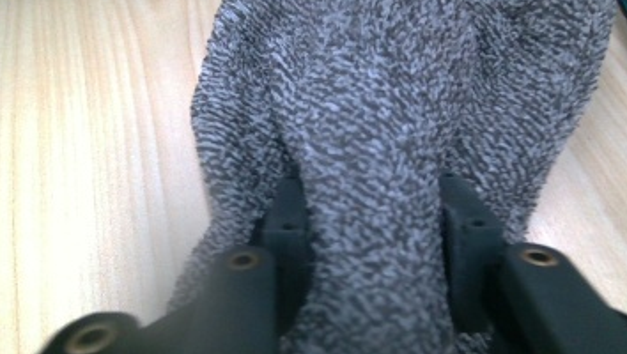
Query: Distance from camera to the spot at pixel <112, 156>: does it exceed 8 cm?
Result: Yep
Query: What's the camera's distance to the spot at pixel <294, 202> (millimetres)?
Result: About 85 mm
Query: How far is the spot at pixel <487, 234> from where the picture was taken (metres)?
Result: About 0.070 m
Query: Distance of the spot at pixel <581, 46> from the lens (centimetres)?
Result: About 9.6 cm
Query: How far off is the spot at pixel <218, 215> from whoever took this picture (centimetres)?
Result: About 9.7 cm
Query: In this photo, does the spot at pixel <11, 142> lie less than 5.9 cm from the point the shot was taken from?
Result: Nope
